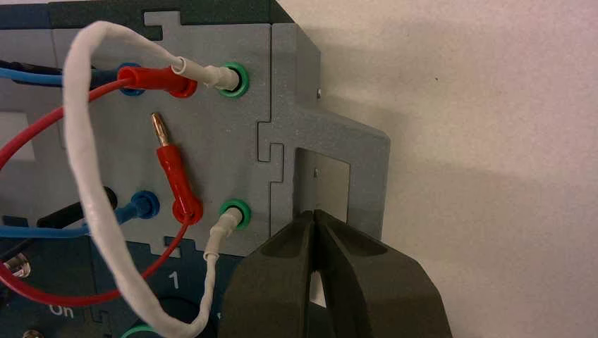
In terms of distance from the camera, by what margin does the point at [51, 60] exceed the point at [331, 229]? [cm]
2.1 cm, approximately.
In terms of distance from the camera, by what margin does the point at [532, 193] exceed the point at [58, 63]? [cm]
2.2 cm, approximately.
In terms of distance from the camera, by what margin does the point at [441, 65] exceed the point at [362, 156]? [cm]
3.8 cm, approximately.
Estimate the distance from the camera to the point at [532, 227]. [cm]
15.8 cm or so.
what is distance between the point at [331, 229] and the point at [532, 193]
[cm]
About 11.8 cm apart.
